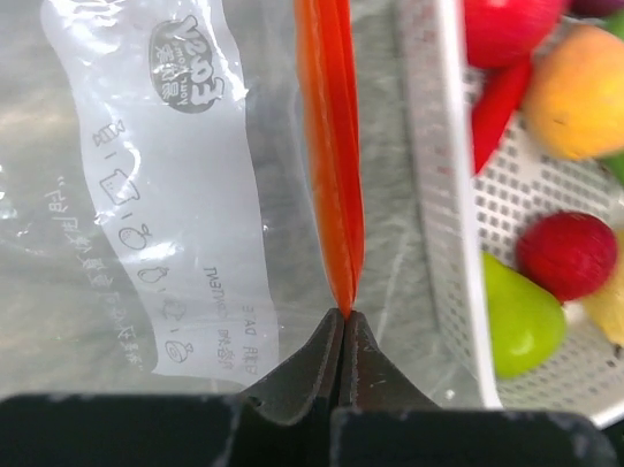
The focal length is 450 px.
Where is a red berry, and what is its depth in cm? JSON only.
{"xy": [567, 252], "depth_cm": 29.9}
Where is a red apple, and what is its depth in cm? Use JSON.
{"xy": [508, 20], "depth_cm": 22.8}
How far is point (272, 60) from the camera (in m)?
0.251
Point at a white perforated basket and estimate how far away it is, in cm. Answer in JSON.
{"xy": [504, 192], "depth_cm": 33.2}
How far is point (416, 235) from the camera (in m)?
0.315
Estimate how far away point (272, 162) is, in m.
0.264
